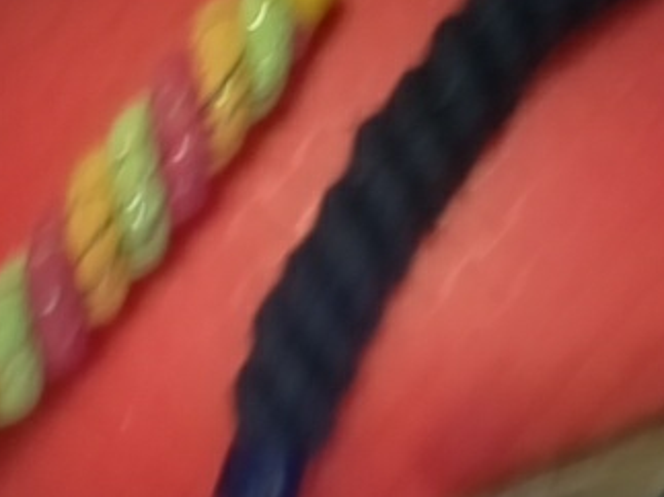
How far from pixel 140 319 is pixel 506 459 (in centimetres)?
6.6

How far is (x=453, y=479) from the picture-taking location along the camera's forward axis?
108 millimetres

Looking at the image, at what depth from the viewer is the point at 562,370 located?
4.29 inches

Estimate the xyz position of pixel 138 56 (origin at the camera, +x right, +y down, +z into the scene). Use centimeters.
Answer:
(-3.3, -3.3, 12.2)

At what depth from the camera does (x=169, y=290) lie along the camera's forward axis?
116 millimetres

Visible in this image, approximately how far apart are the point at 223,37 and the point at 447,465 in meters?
0.07

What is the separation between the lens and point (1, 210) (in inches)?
4.78

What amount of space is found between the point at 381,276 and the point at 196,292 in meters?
0.03

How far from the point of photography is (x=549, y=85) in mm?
115

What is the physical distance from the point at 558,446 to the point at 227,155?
72 mm

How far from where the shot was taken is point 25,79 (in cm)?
12.4

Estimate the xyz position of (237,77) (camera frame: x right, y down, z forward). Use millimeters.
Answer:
(-14, -26, 106)

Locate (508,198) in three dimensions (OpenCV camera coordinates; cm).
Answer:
(2.9, -0.9, 11.3)

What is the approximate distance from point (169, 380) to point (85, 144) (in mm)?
43

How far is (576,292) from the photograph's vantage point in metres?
0.11

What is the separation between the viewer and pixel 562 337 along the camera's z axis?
0.11 m

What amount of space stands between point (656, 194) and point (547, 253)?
21 millimetres

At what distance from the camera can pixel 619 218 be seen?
111 mm
